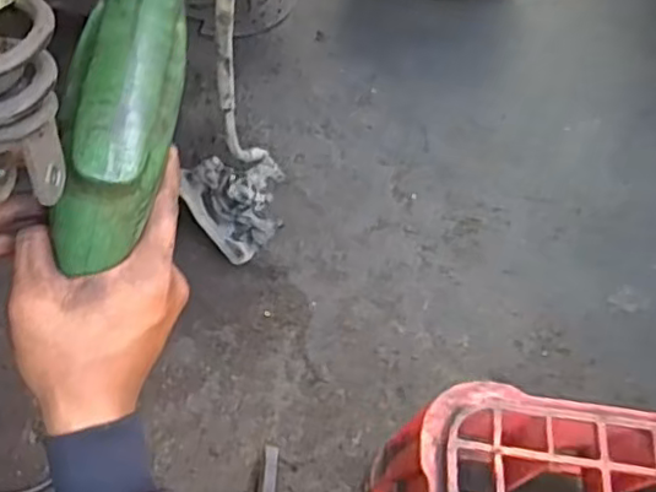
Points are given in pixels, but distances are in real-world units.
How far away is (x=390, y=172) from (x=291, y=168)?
0.12 m

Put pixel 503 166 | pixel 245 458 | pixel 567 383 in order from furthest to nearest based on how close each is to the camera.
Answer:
pixel 503 166 > pixel 567 383 > pixel 245 458

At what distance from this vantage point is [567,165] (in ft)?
3.08

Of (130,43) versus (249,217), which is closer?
(130,43)

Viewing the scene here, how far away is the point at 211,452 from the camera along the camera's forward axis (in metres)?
0.72

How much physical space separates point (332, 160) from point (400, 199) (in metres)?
0.09

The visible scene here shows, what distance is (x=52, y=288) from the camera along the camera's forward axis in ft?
1.14

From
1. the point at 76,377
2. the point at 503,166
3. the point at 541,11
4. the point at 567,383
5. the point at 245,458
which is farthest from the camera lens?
the point at 541,11

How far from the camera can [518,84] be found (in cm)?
99.1

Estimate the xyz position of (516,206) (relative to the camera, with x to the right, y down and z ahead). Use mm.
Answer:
(212, -47, 904)

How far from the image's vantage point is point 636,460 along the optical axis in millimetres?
527

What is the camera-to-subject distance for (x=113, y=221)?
1.110 feet

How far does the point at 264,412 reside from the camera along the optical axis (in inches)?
29.73

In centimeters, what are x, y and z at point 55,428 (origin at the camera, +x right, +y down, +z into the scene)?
(-13.5, 9.1, 35.3)

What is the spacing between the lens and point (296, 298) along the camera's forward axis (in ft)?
2.67

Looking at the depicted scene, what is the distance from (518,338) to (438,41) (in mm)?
416

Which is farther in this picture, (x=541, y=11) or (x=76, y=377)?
(x=541, y=11)

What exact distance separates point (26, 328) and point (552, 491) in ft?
1.74

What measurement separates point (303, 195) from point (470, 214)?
0.626 feet

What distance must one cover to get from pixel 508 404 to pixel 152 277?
270mm

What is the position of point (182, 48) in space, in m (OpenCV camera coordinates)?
(-0.082, -0.111, 0.404)

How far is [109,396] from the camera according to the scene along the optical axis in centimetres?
36.1
